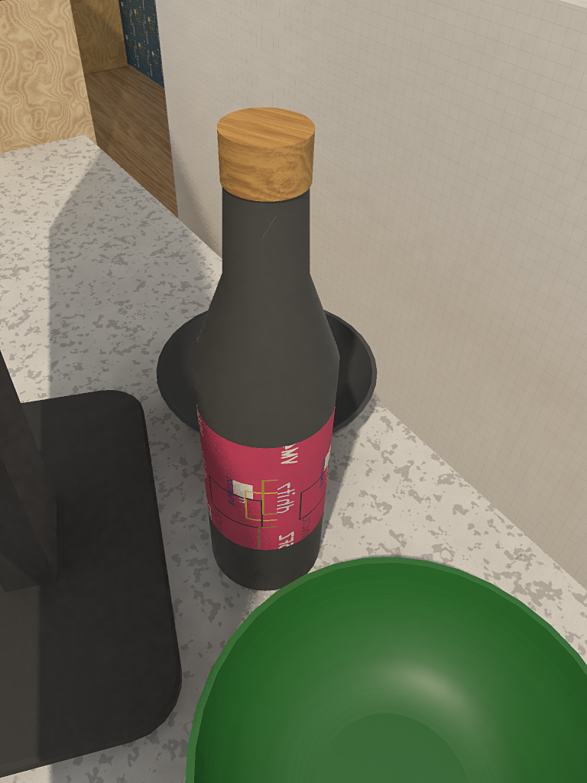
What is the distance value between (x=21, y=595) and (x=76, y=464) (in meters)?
0.084

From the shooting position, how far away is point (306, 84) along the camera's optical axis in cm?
55.0

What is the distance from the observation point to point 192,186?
2.689 feet

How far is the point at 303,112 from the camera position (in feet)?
1.868

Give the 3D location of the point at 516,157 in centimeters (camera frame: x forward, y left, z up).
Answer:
(40.6, -14.1, 14.9)

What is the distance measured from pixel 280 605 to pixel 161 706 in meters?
0.072

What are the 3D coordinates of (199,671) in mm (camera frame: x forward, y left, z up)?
(305, 45, -134)

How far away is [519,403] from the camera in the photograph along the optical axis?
0.490m

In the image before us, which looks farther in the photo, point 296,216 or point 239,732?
point 239,732

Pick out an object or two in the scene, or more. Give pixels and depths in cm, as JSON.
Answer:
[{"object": "bottle", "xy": [265, 359], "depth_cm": 23.1}]

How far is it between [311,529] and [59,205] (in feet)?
1.488

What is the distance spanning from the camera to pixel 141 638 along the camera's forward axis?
30.6 cm

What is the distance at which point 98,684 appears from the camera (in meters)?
0.290

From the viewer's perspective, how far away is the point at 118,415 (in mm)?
408

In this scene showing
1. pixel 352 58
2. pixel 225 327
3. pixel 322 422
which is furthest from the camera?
pixel 352 58

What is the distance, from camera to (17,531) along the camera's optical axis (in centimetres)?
29.1

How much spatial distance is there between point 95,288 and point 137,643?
1.017 ft

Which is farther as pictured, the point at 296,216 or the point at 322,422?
the point at 322,422
